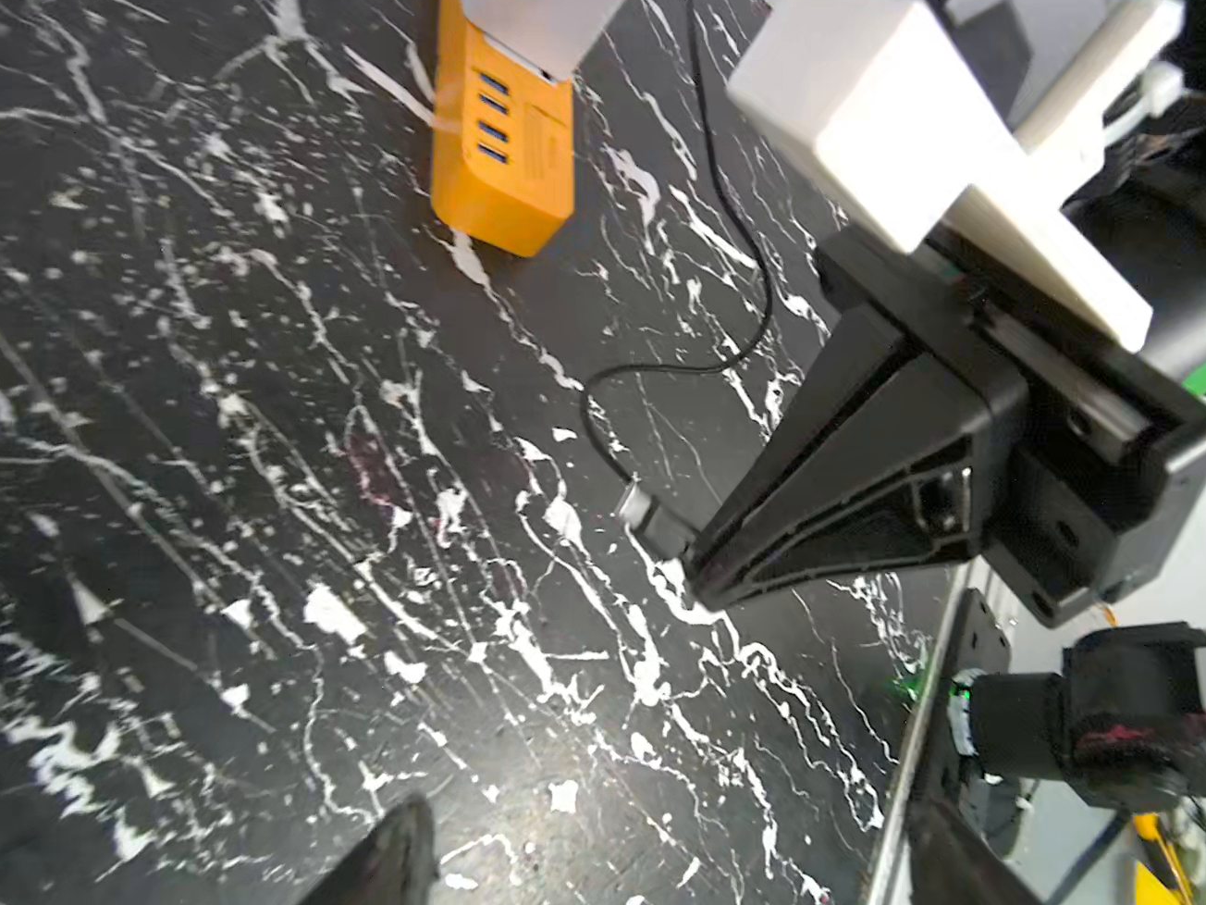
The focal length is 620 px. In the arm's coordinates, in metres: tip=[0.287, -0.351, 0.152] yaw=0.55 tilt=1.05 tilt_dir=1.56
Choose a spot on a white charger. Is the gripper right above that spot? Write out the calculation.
White charger: at (550, 1)
Where the gripper would land: (370, 786)
Gap right in the picture ≈ 0.004 m
Gap up in the picture ≈ 0.261 m
Picture right, in the arm's axes = (cos(yaw), sin(yaw)) = (cos(0.55), sin(0.55)) = (0.853, 0.523)
Picture up, in the arm's axes = (-sin(yaw), cos(yaw)) = (-0.523, 0.853)
Move = gap right · picture right + gap up · picture up = 0.004 · (0.853, 0.523) + 0.261 · (-0.523, 0.853) = (-0.133, 0.225) m
New position = tip + move = (0.287, -0.351) + (-0.133, 0.225) = (0.154, -0.126) m
Distance to move = √((-0.133)² + 0.225²) = 0.261 m
Lined up (within 0.02 m)? 0.261 ≥ 0.02, so no
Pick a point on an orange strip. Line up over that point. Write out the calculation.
Orange strip: at (501, 163)
Where the gripper would land: (370, 786)
Gap right in the picture ≈ 0.004 m
Gap up in the picture ≈ 0.207 m
Picture right, in the arm's axes = (cos(yaw), sin(yaw)) = (cos(0.55), sin(0.55)) = (0.853, 0.523)
Picture up, in the arm's axes = (-sin(yaw), cos(yaw)) = (-0.523, 0.853)
Move = gap right · picture right + gap up · picture up = 0.004 · (0.853, 0.523) + 0.207 · (-0.523, 0.853) = (-0.105, 0.179) m
New position = tip + move = (0.287, -0.351) + (-0.105, 0.179) = (0.182, -0.172) m
Distance to move = √((-0.105)² + 0.179²) = 0.208 m
Lined up already (within 0.02 m)? 0.208 ≥ 0.02, so no
